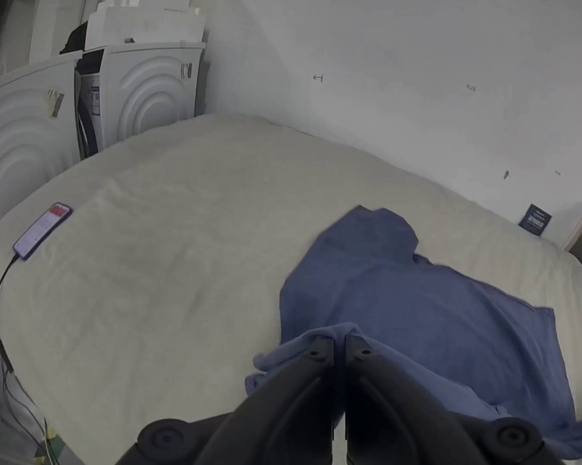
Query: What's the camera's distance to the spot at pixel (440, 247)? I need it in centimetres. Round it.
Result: The spot at pixel (440, 247) sits about 51 cm away.
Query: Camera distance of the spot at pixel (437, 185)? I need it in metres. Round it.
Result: That's 0.89 m.
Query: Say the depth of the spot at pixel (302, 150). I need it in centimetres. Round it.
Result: It's roughly 83 cm from the lens.
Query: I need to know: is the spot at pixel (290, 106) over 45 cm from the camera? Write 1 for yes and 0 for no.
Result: 1
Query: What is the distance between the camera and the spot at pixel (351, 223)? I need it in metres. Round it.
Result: Looks like 0.50 m.
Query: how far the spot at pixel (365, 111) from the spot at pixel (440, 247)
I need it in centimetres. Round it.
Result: Just about 73 cm.
